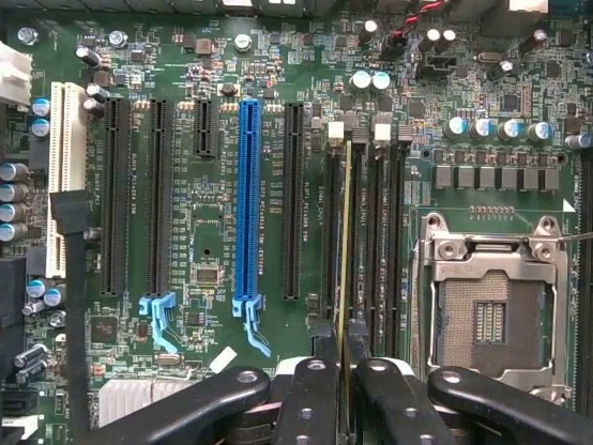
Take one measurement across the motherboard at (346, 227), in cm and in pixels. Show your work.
Actual size: about 26.8 cm
Endpoints: (5, 229), (579, 226)
Size in the image = sqrt((579 - 5)^2 + (229 - 226)^2) = 574 px
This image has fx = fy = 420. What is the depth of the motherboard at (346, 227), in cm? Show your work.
Distance = focal length * actual size / size in the image = 420 * 26.8 / 574 = 19.6 cm
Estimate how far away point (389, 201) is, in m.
0.198
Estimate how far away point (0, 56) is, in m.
0.173
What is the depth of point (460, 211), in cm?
20.1
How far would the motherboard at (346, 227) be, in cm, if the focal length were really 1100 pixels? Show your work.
Distance = focal length * actual size / size in the image = 1100 * 26.8 / 574 = 51.4 cm
